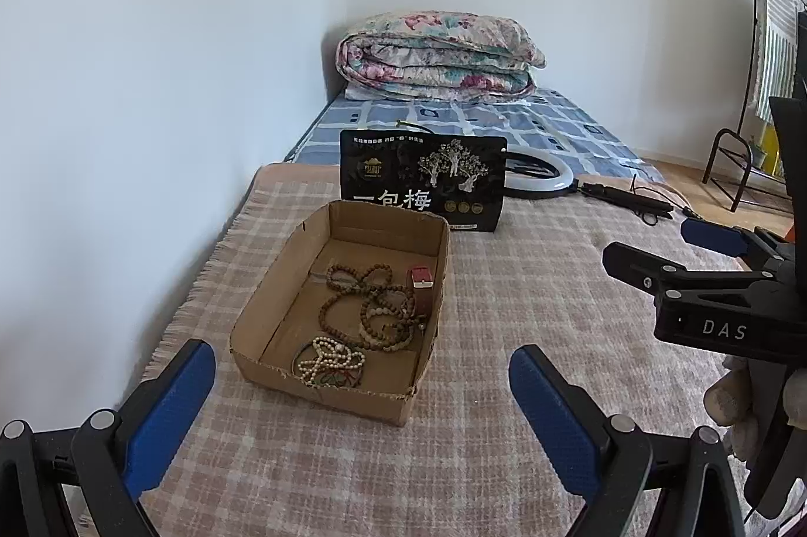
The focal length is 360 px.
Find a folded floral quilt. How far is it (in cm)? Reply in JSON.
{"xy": [438, 55], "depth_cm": 109.3}
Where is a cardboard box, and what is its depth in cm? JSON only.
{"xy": [263, 335], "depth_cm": 35.0}
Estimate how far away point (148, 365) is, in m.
0.333
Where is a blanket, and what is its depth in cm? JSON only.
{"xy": [475, 458], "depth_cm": 25.7}
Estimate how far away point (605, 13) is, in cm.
118.9
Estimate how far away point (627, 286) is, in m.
0.396
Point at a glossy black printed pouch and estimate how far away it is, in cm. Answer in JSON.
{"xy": [421, 180], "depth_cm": 49.7}
